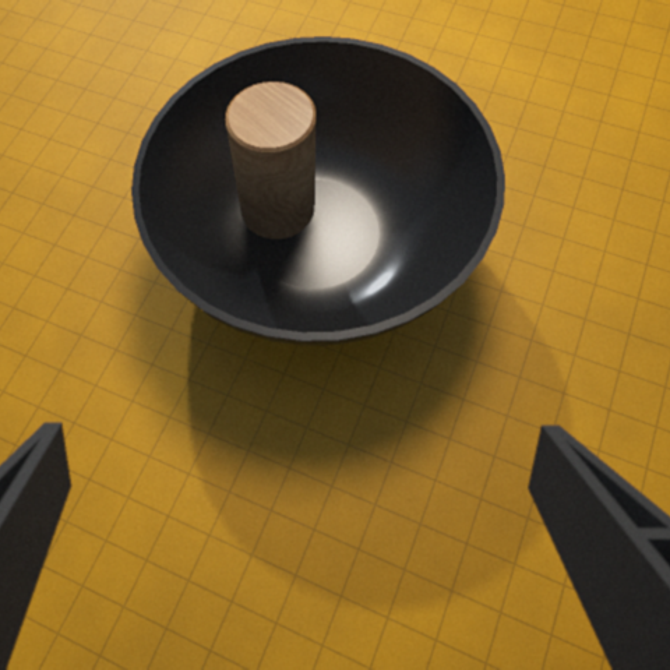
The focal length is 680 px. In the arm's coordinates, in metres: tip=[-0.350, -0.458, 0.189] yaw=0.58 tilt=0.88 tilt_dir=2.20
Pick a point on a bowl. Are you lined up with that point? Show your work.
Bowl: pixel (371, 198)
Going straight down, the gripper lands at: (306, 555)
Gap right in the image: about 0.033 m
Gap up in the image: about 0.156 m
Image right, in the arm's axes = (cos(yaw), sin(yaw)) = (cos(0.58), sin(0.58)) = (0.836, 0.548)
Image up, in the arm's axes = (-sin(yaw), cos(yaw)) = (-0.548, 0.836)
Move = gap right * image right + gap up * image up = 0.033 * (0.836, 0.548) + 0.156 * (-0.548, 0.836) = (-0.058, 0.149) m
New position = tip + move = (-0.350, -0.458) + (-0.058, 0.149) = (-0.408, -0.309) m
Length of the move = sqrt((-0.058)^2 + 0.149^2) = 0.160 m
Lined up (within 0.02 m)? 0.160 >= 0.02, so no
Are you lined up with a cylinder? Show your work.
Cylinder: pixel (274, 158)
Going straight down, the gripper lands at: (306, 555)
Gap right in the image: about -0.008 m
Gap up in the image: about 0.136 m
Image right, in the arm's axes = (cos(yaw), sin(yaw)) = (cos(0.58), sin(0.58)) = (0.836, 0.548)
Image up, in the arm's axes = (-sin(yaw), cos(yaw)) = (-0.548, 0.836)
Move = gap right * image right + gap up * image up = -0.008 * (0.836, 0.548) + 0.136 * (-0.548, 0.836) = (-0.081, 0.109) m
New position = tip + move = (-0.350, -0.458) + (-0.081, 0.109) = (-0.431, -0.349) m
Length of the move = sqrt((-0.081)^2 + 0.109^2) = 0.136 m
Lined up (within 0.02 m)? 0.136 >= 0.02, so no
